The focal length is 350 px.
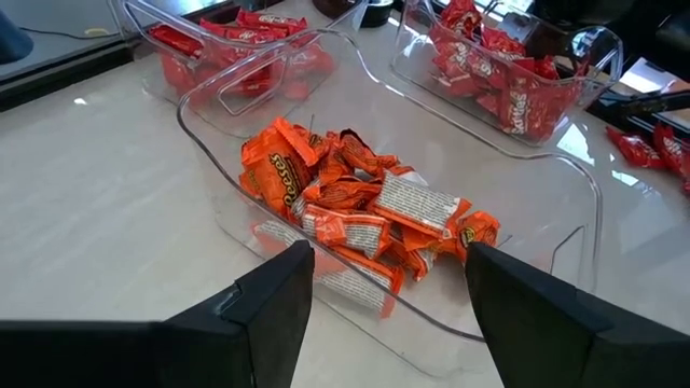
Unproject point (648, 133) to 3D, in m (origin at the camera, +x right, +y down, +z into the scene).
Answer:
(0.440, -0.095, 0.506)

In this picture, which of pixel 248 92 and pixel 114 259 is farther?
pixel 248 92

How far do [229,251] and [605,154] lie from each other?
0.493 metres

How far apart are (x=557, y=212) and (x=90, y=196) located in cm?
44.3

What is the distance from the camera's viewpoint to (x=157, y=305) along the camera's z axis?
235 millimetres

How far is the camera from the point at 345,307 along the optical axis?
259 mm

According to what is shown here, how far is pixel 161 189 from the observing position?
0.946 feet

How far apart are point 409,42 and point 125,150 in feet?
1.162

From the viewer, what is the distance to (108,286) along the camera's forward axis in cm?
23.5

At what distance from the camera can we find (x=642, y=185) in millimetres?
443

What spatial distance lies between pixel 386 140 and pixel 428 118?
79 millimetres

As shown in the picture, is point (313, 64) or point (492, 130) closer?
point (313, 64)

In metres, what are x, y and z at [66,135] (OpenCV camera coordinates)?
(-0.245, -0.054, 0.299)

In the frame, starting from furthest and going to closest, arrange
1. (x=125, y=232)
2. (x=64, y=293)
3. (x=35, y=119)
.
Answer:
(x=35, y=119) → (x=125, y=232) → (x=64, y=293)

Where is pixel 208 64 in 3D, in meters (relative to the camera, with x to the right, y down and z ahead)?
(-0.116, -0.111, 0.287)

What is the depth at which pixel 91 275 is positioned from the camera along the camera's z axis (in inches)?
9.33

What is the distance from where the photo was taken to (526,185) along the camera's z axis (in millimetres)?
393

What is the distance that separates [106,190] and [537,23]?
0.579 metres

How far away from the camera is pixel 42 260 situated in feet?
0.775

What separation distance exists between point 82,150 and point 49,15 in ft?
0.718

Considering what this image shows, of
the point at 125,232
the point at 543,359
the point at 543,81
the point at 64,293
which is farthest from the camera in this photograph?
the point at 543,81

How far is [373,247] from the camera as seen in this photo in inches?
10.29

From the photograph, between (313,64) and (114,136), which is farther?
(313,64)
